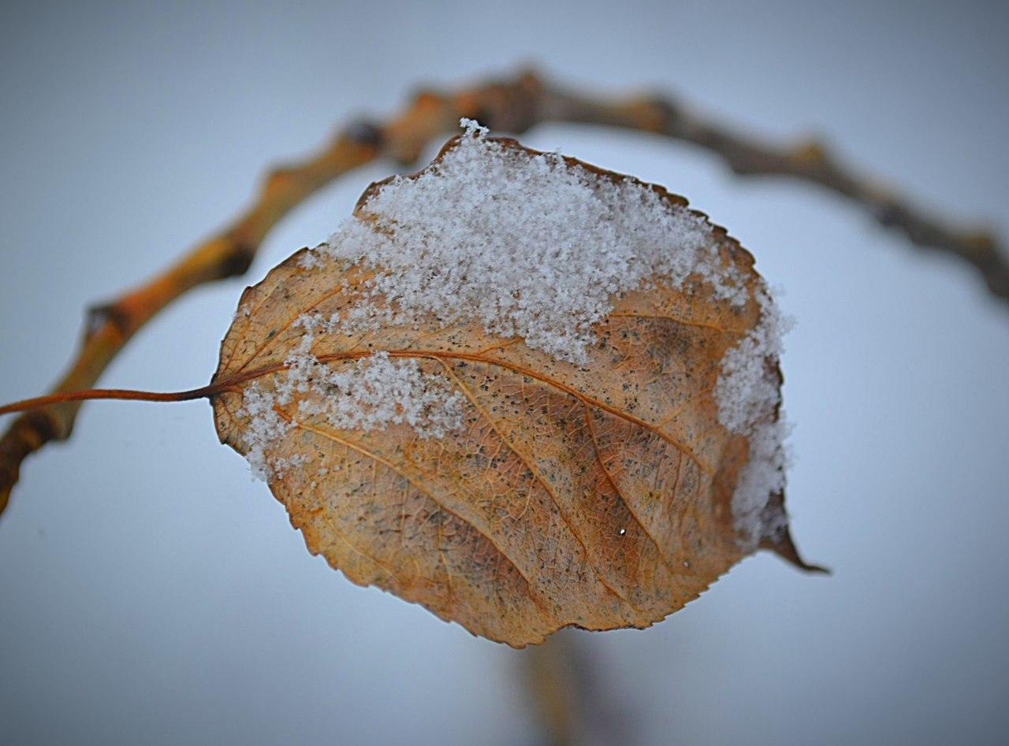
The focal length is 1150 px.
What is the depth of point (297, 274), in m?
0.107
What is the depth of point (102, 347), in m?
0.140
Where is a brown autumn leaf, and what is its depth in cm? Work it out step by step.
Pixel: (508, 438)
Endpoints: (217, 373), (778, 490)
Size in the image = sqrt((778 - 217)^2 + (490 - 373)^2) = 573 px
Real size ≈ 5.3 cm
Distance from the camera = focal length * real size / size in the image = 1150 * 5.3 / 573 = 10.6 cm
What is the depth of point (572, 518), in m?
0.107
